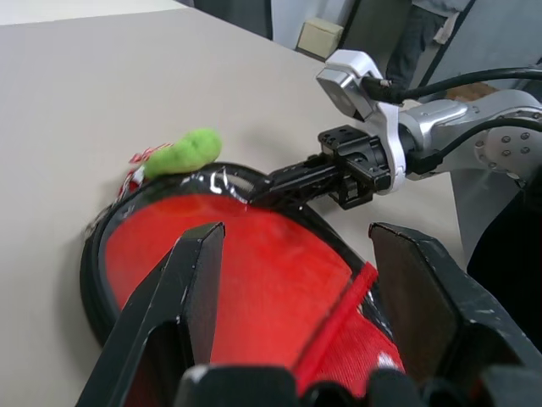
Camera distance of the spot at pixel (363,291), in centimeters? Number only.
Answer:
24.5
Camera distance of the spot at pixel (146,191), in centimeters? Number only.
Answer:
25.9
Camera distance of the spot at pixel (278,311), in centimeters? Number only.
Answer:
22.0
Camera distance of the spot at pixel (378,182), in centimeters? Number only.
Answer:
25.7
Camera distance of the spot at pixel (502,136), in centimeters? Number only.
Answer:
27.0
